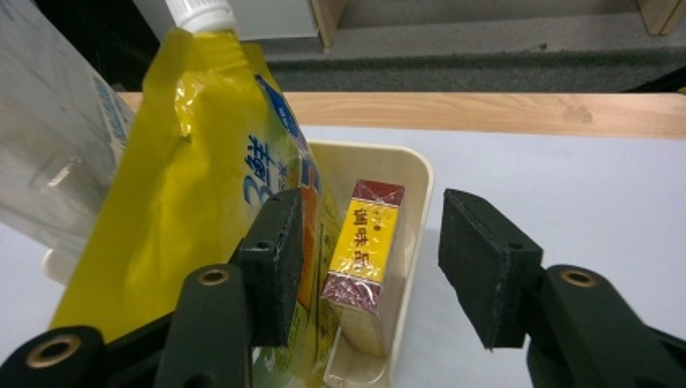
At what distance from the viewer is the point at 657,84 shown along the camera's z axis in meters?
0.95

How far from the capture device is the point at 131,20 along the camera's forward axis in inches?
48.22

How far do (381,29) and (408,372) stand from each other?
4.884 ft

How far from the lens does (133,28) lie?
1.25 metres

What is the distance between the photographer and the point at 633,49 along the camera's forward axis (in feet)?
3.73

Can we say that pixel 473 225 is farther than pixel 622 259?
No

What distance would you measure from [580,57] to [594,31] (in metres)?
0.15

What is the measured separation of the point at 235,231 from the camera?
3.28 inches

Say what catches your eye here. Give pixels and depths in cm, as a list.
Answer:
- yellow pouch [186,186]: 8.6 cm
- tray [413,173]: 21.1 cm

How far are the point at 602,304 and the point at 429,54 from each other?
141.1cm

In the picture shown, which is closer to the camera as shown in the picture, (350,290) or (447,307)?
(350,290)

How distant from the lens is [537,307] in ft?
0.22

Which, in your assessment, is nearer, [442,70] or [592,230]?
[592,230]

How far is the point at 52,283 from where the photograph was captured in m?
0.33

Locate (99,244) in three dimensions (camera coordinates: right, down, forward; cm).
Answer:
(-4.8, 1.0, 6.8)

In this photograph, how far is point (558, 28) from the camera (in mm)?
1257

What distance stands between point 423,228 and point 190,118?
5.02 inches

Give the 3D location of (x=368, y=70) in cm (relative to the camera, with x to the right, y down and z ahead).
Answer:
(9.9, -47.7, 135.7)
